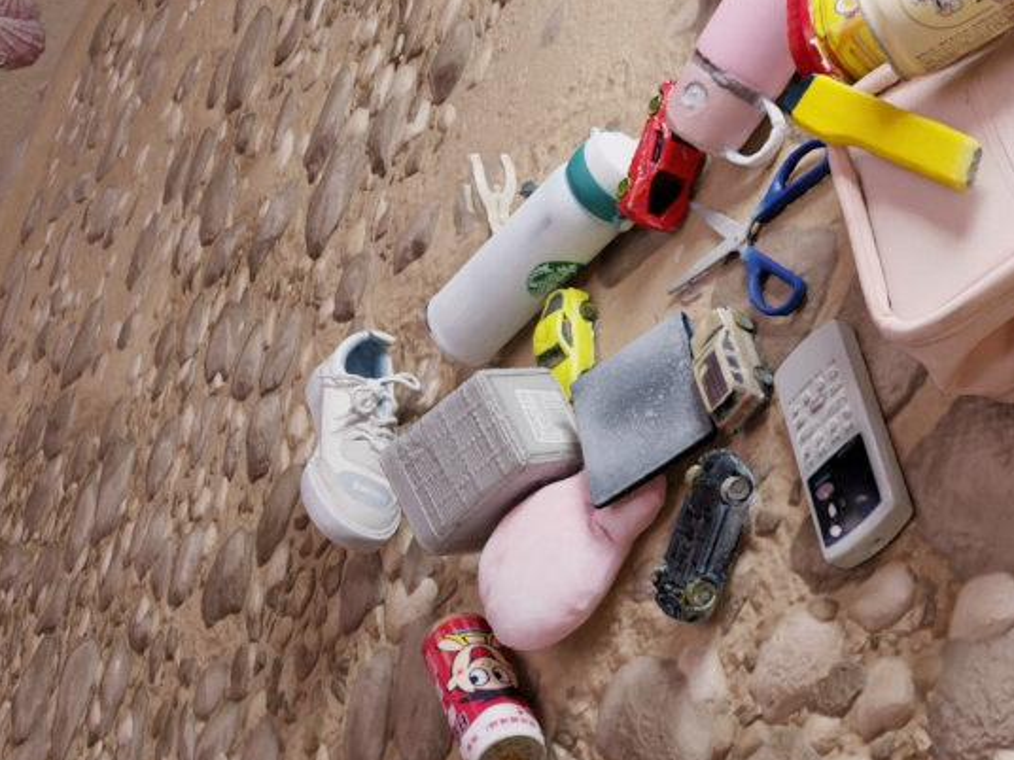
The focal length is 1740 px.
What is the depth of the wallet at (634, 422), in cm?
112.1
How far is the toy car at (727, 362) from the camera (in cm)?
107.5
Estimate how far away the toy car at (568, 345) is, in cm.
124.8
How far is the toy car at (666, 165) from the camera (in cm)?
119.4
